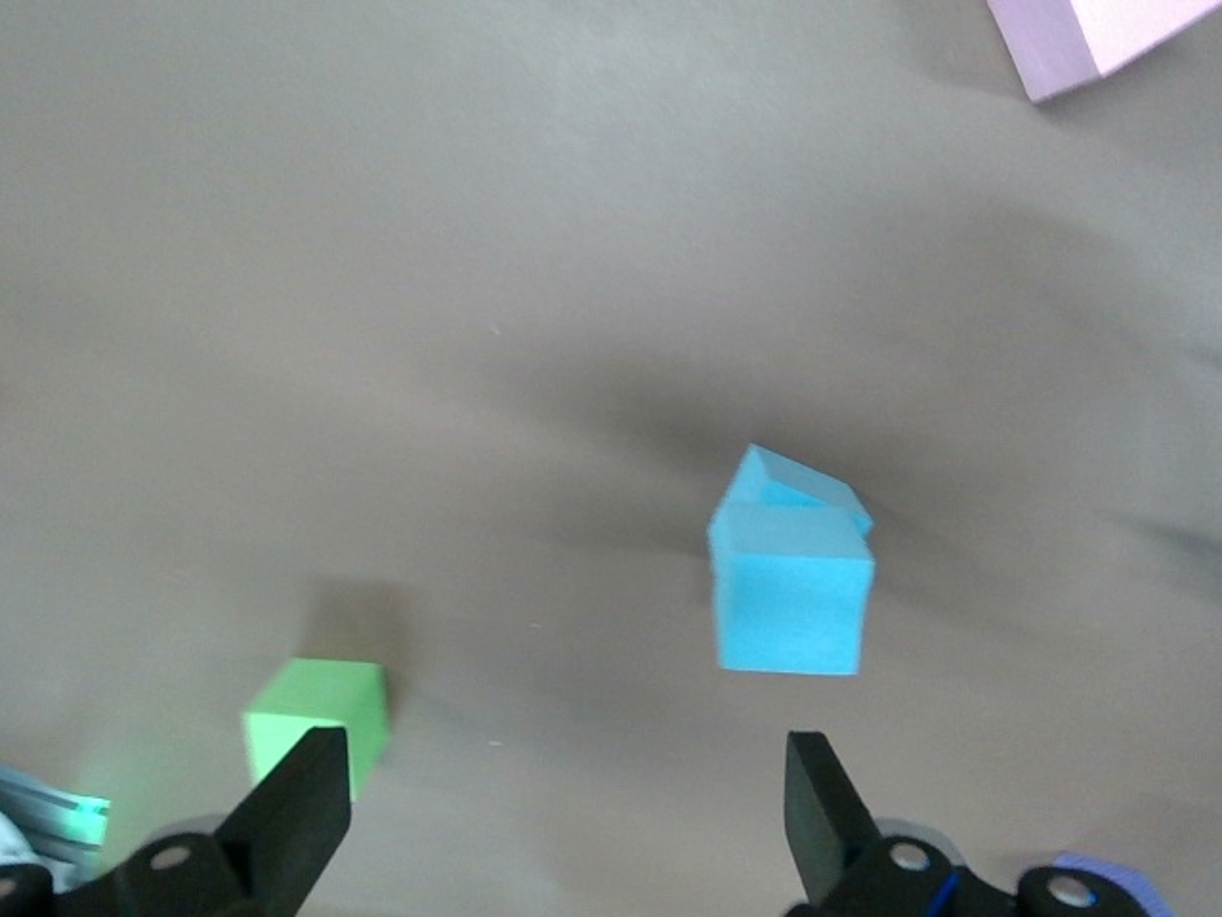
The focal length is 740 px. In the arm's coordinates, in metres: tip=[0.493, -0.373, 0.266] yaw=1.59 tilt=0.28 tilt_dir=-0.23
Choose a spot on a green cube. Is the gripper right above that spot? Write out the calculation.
Green cube: at (312, 692)
Spot straight below the gripper: (631, 403)
Error right in the image ≈ -0.199 m
Error up in the image ≈ -0.175 m
Image right, in the arm's axes = (cos(yaw), sin(yaw)) = (cos(1.59), sin(1.59)) = (-0.019, 1.000)
Image up, in the arm's axes = (-sin(yaw), cos(yaw)) = (-1.000, -0.019)
Move = error right × image right + error up × image up = -0.199 × (-0.019, 1.000) + (-0.175) × (-1.000, -0.019) = (0.179, -0.196) m
Goal = tip + move = (0.493, -0.373) + (0.179, -0.196) = (0.672, -0.569) m
Length of the move = √(0.179² + (-0.196)²) = 0.265 m
Lined up (within 0.02 m)? 0.265 ≥ 0.02, so no
